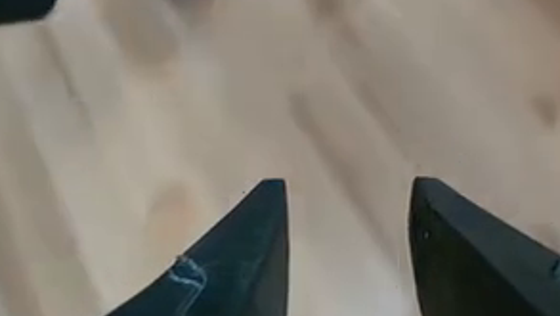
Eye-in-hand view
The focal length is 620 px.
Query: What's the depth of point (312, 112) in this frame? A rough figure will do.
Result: about 16 in
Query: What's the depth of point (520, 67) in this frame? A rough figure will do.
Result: about 14 in
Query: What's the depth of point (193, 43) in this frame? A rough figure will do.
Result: about 18 in
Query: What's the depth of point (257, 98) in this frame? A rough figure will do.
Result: about 17 in
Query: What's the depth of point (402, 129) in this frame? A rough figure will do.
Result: about 15 in
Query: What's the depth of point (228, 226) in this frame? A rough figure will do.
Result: about 3 in
